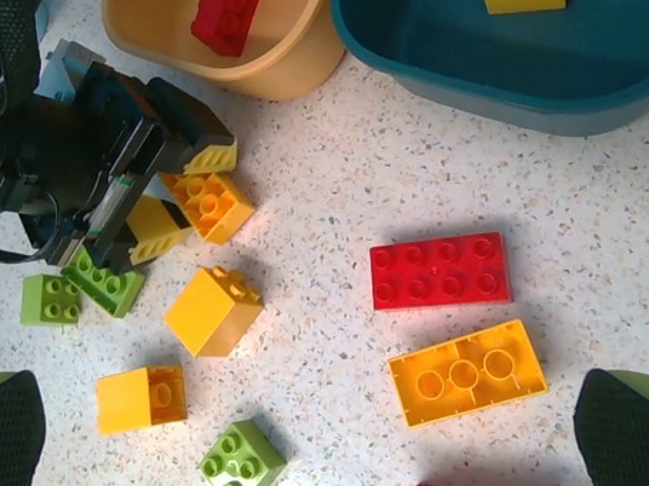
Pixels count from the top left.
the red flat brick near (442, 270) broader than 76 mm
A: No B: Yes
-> A: No
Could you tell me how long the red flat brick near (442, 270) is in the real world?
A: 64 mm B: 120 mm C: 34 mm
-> A: 64 mm
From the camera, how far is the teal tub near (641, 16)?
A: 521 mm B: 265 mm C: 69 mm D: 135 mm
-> B: 265 mm
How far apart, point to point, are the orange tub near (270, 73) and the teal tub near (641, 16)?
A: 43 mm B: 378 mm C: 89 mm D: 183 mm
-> D: 183 mm
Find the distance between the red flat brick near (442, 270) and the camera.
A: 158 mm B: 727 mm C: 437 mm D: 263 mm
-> D: 263 mm
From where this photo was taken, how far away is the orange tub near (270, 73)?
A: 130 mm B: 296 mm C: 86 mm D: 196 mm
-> B: 296 mm
